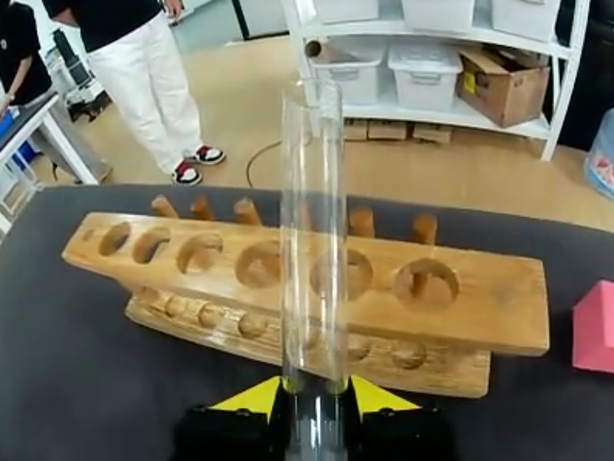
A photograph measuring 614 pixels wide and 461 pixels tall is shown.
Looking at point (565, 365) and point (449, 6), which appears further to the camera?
point (449, 6)

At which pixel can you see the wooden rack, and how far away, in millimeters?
[469, 307], 94 millimeters

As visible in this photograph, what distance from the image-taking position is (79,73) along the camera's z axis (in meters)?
2.728

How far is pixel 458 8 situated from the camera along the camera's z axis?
2.710 ft

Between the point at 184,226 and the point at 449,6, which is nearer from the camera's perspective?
the point at 184,226

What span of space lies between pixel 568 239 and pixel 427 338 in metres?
0.185

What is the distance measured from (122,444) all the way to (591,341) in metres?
0.298

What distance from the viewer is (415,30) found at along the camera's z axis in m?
0.983

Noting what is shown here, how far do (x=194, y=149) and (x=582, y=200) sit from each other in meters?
1.935

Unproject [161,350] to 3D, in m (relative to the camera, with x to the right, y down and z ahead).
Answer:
(-0.101, 0.080, 0.198)

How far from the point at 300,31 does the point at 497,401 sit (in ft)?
4.486

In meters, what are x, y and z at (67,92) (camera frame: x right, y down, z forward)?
(-2.901, -1.750, 2.903)

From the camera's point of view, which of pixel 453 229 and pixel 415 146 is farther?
pixel 415 146

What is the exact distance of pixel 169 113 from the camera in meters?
1.460

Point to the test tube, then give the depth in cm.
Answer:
(316, 211), 10.5 cm

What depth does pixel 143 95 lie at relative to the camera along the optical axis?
125.2cm

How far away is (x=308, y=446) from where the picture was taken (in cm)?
8.3

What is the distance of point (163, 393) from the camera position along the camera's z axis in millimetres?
178

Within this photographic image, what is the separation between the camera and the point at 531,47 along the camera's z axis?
858mm
